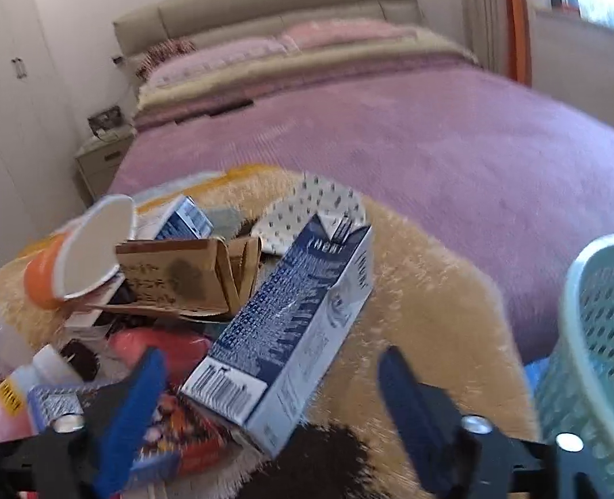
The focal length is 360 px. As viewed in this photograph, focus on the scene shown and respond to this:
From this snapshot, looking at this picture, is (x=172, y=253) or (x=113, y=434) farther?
(x=172, y=253)

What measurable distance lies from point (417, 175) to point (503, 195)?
193 millimetres

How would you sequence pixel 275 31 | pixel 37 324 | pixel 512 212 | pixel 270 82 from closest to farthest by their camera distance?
pixel 37 324
pixel 512 212
pixel 270 82
pixel 275 31

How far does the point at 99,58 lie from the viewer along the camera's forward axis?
178.0cm

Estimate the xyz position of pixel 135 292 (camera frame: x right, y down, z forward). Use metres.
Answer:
(-0.110, 0.027, 0.209)

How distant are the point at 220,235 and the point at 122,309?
12.7 cm

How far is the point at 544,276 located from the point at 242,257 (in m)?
0.491

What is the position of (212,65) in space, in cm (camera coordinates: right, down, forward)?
(-42.5, -86.5, 146.0)

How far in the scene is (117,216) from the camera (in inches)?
9.29

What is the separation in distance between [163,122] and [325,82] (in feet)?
2.442

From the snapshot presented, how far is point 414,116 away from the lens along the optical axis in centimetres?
101.7

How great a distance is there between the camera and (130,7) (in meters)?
1.646

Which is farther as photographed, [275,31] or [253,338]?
[275,31]

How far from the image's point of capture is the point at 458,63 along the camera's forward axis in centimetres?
158.6

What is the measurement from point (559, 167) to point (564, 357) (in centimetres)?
70.5

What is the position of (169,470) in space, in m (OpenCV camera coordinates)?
(-0.065, 0.108, 0.139)

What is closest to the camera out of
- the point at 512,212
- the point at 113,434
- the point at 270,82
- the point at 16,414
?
the point at 113,434

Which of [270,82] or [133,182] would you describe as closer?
[133,182]

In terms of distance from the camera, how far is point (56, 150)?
5.451 feet

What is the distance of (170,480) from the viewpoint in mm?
153

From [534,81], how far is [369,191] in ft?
6.632

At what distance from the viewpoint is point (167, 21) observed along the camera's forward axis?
5.385ft

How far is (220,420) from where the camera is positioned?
13.9 centimetres
